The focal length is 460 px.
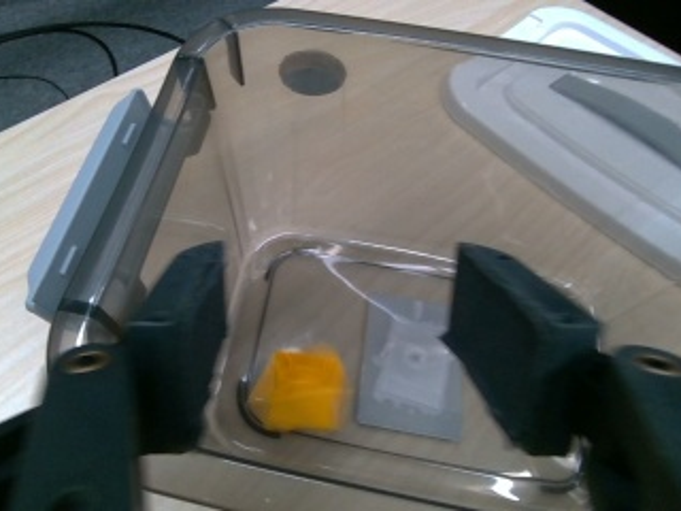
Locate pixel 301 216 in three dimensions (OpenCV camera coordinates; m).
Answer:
(-0.023, -0.022, 0.260)

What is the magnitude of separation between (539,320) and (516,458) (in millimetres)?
187

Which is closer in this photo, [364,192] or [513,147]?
[513,147]

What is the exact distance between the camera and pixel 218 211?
0.666 feet

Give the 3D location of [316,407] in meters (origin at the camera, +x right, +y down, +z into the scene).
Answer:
(-0.012, 0.072, 0.219)

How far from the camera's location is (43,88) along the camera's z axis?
1.133 m

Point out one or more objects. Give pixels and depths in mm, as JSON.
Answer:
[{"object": "orange brick", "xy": [307, 388], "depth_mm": 219}]

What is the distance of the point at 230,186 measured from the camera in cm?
21.1

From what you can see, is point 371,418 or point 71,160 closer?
point 371,418

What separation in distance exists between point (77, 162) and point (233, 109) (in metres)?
0.162

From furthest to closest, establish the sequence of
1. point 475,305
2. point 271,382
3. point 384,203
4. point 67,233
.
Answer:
point 384,203 → point 271,382 → point 67,233 → point 475,305

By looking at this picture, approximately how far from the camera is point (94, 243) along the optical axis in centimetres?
12.0

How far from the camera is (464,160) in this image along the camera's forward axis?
216 mm

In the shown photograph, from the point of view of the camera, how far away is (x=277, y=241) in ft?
0.878

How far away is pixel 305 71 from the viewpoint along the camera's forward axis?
183 mm

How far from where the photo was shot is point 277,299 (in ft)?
0.837

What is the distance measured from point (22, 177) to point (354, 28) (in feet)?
0.761

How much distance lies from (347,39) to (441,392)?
0.566ft
